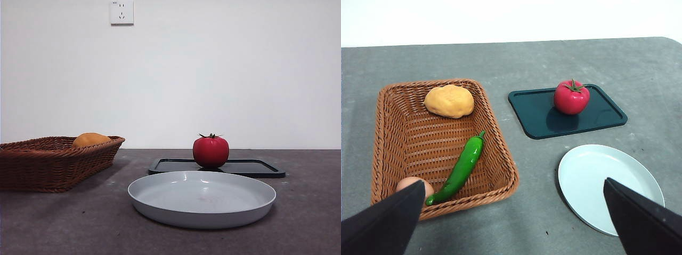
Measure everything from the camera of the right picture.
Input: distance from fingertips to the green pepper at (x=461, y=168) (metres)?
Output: Distance is 0.278 metres.
